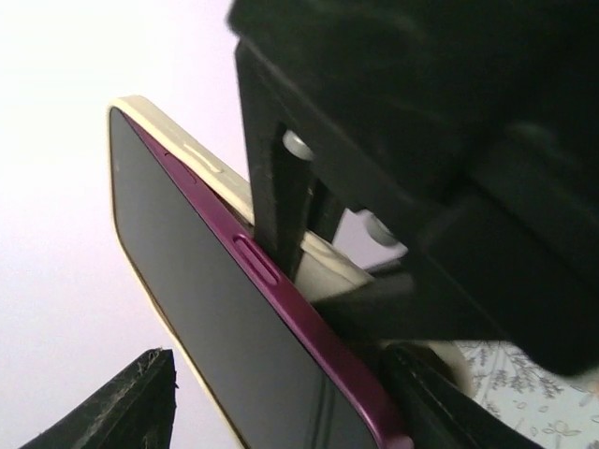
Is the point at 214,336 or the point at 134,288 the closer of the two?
the point at 214,336

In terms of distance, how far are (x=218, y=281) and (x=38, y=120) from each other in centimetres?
32.1

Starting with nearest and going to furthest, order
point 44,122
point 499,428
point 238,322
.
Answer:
point 499,428
point 238,322
point 44,122

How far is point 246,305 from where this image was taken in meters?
0.104

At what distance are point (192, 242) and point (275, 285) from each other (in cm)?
3.6

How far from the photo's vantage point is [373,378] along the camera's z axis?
84 mm

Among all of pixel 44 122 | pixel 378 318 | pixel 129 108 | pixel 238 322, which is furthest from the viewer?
pixel 44 122

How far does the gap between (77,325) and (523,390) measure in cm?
39.2

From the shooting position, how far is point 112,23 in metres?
0.340

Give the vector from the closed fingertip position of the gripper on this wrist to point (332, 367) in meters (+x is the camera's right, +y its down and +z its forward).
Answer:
(0.013, -0.005, -0.011)

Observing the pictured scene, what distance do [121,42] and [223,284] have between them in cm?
32.3

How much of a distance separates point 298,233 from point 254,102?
3.7 centimetres

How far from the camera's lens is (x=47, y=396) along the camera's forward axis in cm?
37.5

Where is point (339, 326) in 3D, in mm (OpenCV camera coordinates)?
(9, 23, 93)

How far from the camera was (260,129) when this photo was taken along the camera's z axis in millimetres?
75

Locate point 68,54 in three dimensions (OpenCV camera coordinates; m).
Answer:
(-0.200, -0.148, 0.334)

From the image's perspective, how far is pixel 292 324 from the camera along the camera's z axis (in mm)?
90

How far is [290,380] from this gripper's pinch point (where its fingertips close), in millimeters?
6

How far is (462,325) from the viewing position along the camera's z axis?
0.205 ft

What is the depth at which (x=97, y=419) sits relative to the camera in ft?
0.192

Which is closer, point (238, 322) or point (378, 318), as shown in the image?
point (378, 318)

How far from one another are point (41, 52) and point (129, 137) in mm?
278

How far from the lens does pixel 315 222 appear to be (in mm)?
111

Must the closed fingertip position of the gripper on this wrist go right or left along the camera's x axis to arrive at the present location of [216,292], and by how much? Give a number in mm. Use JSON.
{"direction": "left", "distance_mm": 18}

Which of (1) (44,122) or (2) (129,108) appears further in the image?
(1) (44,122)

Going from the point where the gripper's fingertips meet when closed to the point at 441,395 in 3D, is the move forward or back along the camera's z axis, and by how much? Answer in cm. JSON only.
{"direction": "back", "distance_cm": 2.7}

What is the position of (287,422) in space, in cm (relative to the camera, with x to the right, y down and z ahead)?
(-0.3, 5.3, 10.7)
